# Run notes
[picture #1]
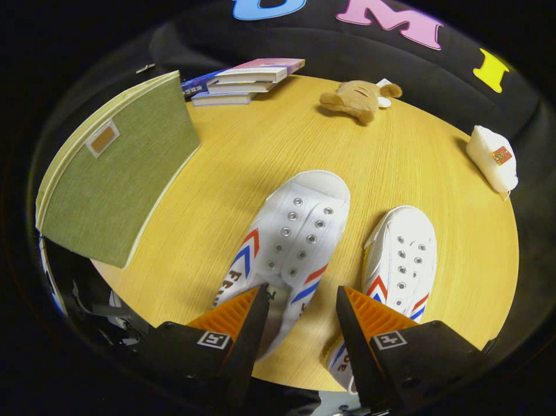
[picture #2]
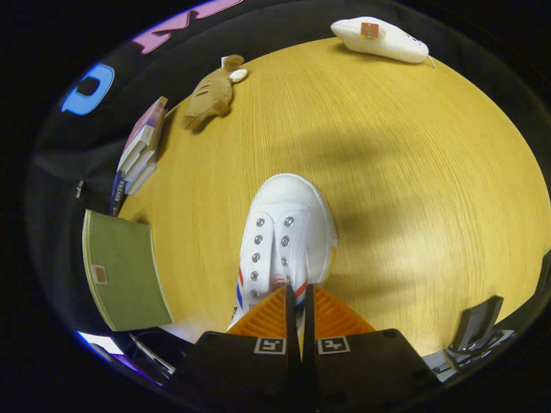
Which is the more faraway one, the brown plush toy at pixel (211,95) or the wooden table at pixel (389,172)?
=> The brown plush toy
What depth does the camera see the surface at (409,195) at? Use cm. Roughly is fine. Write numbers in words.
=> Fifteen centimetres
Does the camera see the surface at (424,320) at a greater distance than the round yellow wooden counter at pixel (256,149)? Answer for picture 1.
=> No
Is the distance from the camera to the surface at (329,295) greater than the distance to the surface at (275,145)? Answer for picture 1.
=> No
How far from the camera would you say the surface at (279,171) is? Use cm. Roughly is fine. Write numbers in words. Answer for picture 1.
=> Twenty-seven centimetres
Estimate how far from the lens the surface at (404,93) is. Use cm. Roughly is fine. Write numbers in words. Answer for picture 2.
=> Seventeen centimetres
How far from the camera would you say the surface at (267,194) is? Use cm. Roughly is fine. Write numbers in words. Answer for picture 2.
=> Eighteen centimetres
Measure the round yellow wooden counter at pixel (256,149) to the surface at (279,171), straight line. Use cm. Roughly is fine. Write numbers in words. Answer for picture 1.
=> Seven centimetres
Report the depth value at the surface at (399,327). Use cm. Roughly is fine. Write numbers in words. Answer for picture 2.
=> Twelve centimetres
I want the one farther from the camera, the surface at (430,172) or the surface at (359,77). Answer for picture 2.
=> The surface at (359,77)
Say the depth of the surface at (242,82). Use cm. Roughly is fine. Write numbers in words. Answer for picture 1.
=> Thirty-three centimetres
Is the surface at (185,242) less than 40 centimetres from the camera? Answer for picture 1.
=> Yes
